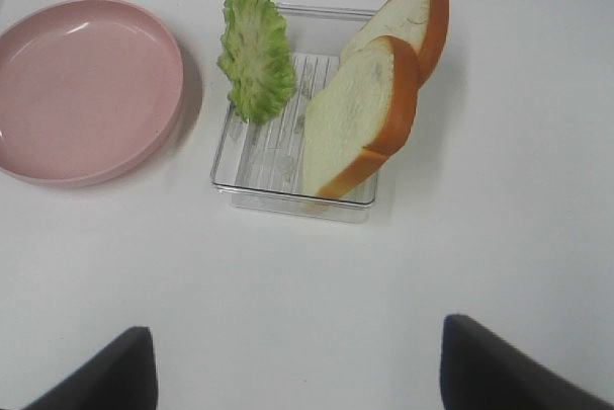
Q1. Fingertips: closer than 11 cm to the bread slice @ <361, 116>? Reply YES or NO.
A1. NO

